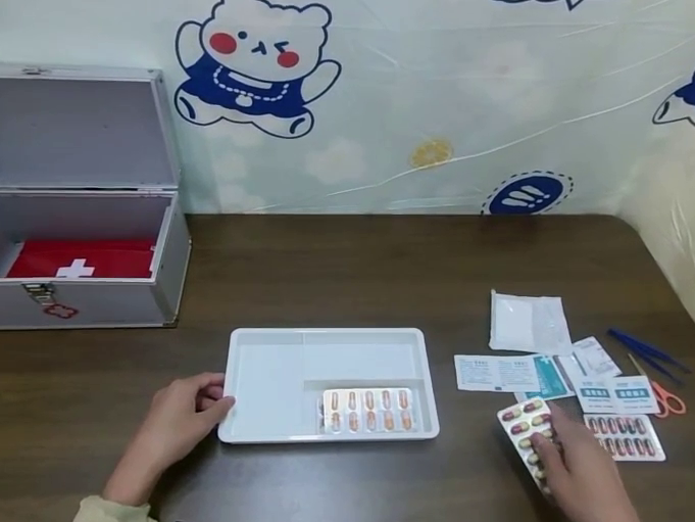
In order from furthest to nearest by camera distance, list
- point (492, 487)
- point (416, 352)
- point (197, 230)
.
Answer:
point (197, 230) → point (416, 352) → point (492, 487)

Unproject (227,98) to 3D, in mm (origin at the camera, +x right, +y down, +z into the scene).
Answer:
(-148, -222, 578)

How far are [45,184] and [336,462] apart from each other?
53.4 centimetres

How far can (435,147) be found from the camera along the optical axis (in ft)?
2.169

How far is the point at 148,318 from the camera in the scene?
0.598 m

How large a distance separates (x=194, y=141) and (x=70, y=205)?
0.663 ft

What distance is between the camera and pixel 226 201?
0.740 meters

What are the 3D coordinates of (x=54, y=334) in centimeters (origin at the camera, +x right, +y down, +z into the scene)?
(-37.4, 10.3, 61.7)

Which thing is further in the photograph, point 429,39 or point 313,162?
point 313,162

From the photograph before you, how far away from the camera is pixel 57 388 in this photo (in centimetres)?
55.7

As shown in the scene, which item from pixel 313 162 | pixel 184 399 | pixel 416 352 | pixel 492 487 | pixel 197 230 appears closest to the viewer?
pixel 184 399

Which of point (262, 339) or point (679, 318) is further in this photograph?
point (679, 318)

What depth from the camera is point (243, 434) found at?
1.766 feet

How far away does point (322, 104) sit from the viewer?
0.582m

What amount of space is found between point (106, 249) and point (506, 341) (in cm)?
57.4

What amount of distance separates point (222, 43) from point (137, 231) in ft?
1.121

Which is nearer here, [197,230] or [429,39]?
[429,39]

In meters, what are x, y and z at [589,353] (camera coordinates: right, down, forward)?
(0.318, 0.134, 0.642)

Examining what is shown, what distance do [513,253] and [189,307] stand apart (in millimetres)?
494

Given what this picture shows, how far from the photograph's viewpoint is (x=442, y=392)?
1.960ft

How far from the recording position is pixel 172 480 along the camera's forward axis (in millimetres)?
518

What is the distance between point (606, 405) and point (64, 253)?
0.744m

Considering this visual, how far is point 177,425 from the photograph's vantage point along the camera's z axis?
45.8cm
